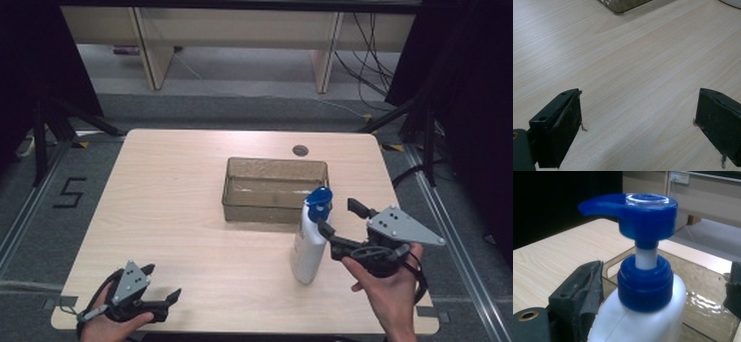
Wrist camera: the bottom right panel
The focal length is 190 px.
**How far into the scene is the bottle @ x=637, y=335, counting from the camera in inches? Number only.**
4.5

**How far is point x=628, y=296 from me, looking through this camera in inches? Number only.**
4.5

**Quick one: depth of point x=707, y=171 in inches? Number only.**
41.9

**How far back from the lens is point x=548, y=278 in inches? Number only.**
18.8

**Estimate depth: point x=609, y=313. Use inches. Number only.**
3.9

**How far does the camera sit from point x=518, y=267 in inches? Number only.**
20.5

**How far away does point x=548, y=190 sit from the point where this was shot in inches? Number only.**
55.5

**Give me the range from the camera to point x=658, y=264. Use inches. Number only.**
4.4

